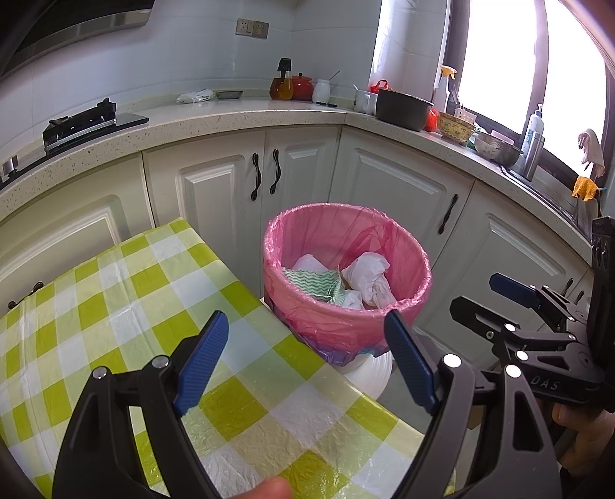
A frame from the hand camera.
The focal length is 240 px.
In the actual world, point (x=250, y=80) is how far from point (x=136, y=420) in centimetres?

approximately 123.8 cm

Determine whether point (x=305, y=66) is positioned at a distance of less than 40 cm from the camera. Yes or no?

no

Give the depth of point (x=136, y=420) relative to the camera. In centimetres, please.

approximately 15.4 cm

